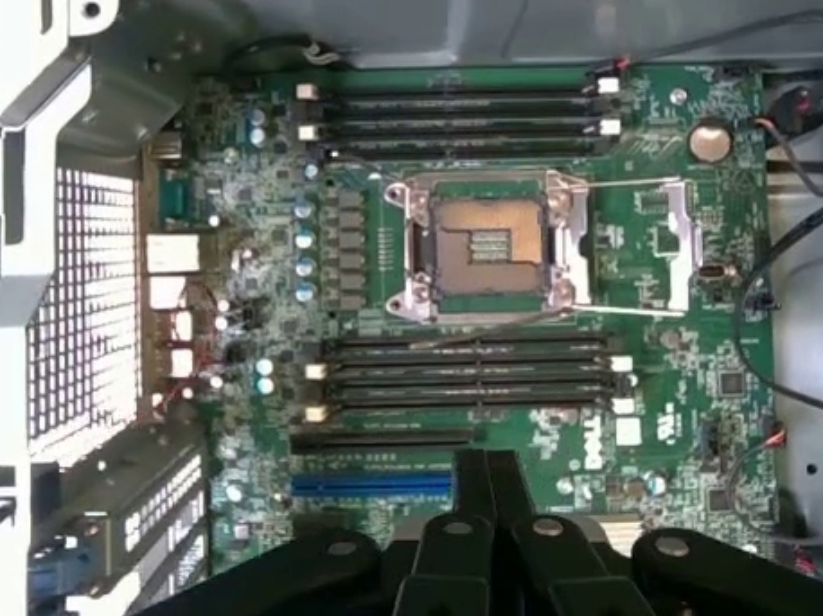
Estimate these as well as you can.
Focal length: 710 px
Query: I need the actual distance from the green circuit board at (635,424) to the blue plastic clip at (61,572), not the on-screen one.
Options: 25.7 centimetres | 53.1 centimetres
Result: 25.7 centimetres
